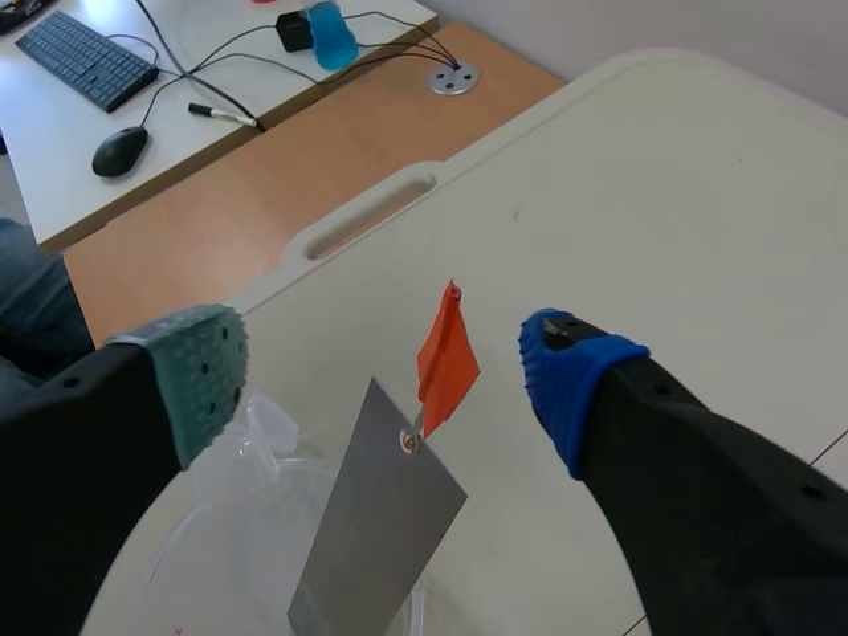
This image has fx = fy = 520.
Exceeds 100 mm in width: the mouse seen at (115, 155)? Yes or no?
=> No.
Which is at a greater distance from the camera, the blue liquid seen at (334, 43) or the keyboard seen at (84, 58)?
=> The keyboard.
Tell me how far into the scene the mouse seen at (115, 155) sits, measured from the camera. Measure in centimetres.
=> Around 75.3 cm.
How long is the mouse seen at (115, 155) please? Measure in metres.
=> Around 0.100 m.
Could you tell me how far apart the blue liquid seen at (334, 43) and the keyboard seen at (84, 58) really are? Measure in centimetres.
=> Around 50.9 cm.
